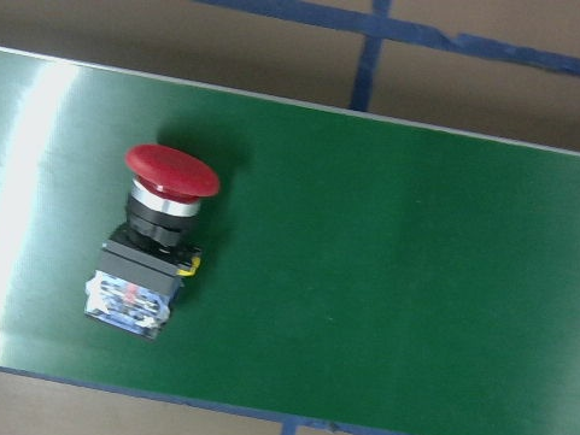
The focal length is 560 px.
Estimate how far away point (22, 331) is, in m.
0.274
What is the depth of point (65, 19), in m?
0.288
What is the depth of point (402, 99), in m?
0.298
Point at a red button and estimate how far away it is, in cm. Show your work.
Pixel: (175, 175)
Edges: (127, 152), (213, 194)
Size in the image = √((213 − 127)² + (194 − 152)²) = 96 px
Physical size ≈ 3.8 cm
Depth = focal length × physical size ÷ size in the image = 560 × 3.8 ÷ 96 = 22.2 cm
